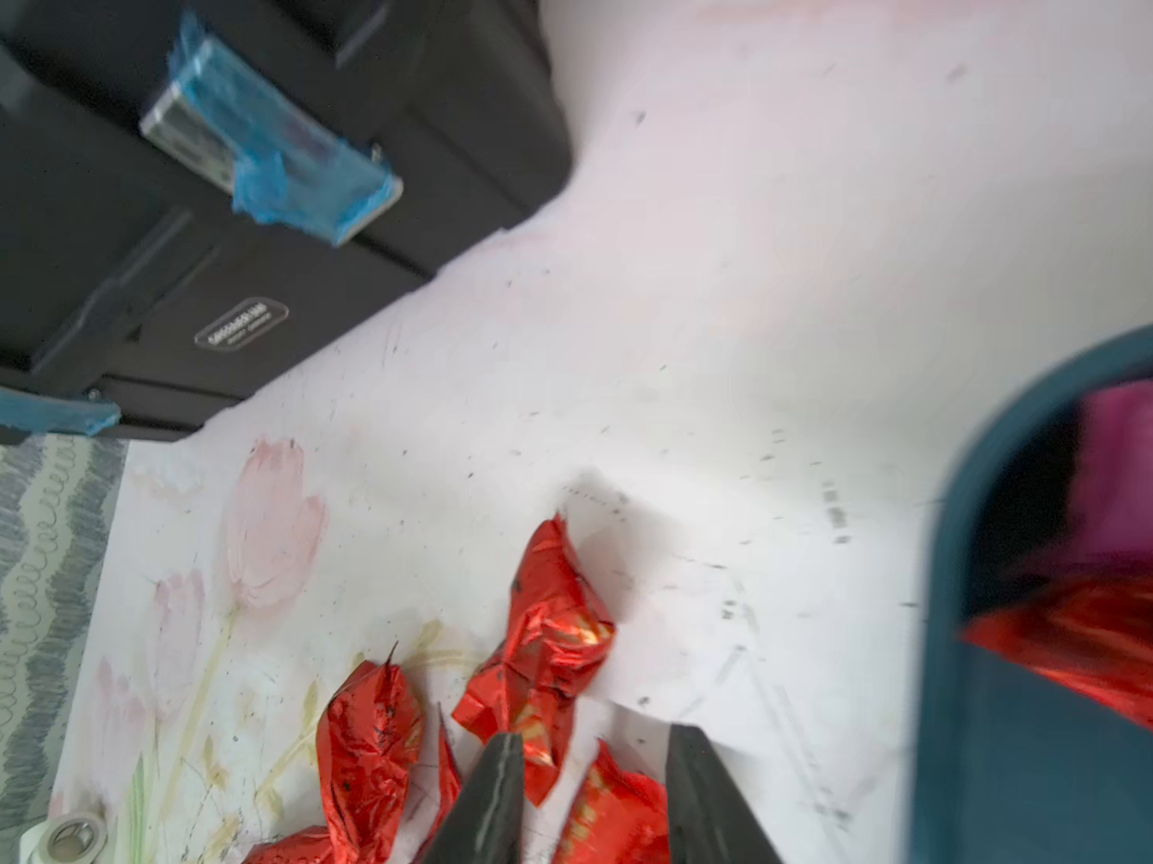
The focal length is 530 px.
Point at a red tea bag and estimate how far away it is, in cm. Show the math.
Pixel: (369, 733)
Opposite edges: (319, 767), (407, 791)
Span in pixels = √((407 - 319)² + (791 - 767)²) = 91 px
Actual span ≈ 4.1 cm
Distance = focal length × actual span / span in pixels = 530 × 4.1 / 91 = 23.9 cm
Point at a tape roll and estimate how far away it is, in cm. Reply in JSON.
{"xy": [61, 844], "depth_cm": 38.2}
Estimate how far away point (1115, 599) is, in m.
0.117
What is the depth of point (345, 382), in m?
0.329
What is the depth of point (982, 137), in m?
0.179
